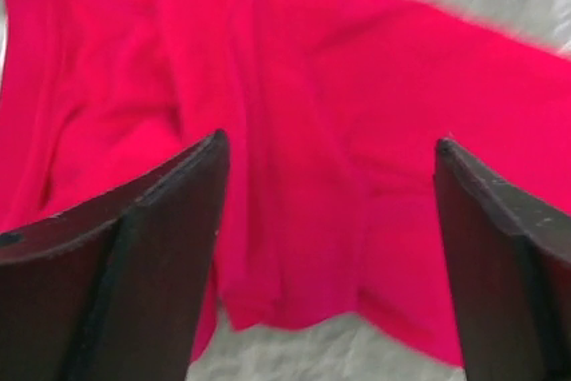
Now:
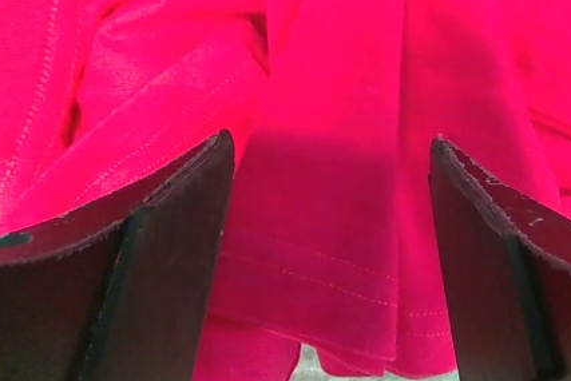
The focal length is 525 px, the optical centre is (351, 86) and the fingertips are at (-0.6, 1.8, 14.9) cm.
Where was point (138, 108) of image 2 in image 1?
[93, 176]
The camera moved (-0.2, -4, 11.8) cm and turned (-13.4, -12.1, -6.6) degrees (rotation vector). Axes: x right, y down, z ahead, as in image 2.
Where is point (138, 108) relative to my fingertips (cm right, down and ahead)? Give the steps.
Match in image 1: (93, 176)
Lens distortion: small
Corrected for the turn = (93, 176) rotated by (13.4, 12.1, 6.6) degrees = (220, 28)
Disparity in x = 220 - 138 = 82 px
Pixels from centre = 220 - 351 = -131 px
Depth = (focal length * move right - pixels from centre * move ahead) / disparity = (525 * (-0.2) - (-131) * 11.8) / 82 = (-105 - (-1545.8)) / 82 = 1440.8 / 82 = 17.6 cm
Right of the camera = (x - centre x) * depth / focal length = (138 - 351) * 17.6 / 525 = -7.1 cm
Down from the camera = (y - centre y) * depth / focal length = (108 - 86) * 17.6 / 525 = 0.7 cm
From the fingertips = (right, down, depth) - fingertips = (-7.1, 0.7, 17.6) - (-0.6, 1.8, 14.9) = (-6.5, -1.1, 2.7) cm
Would closing now pinch that exact spot? no
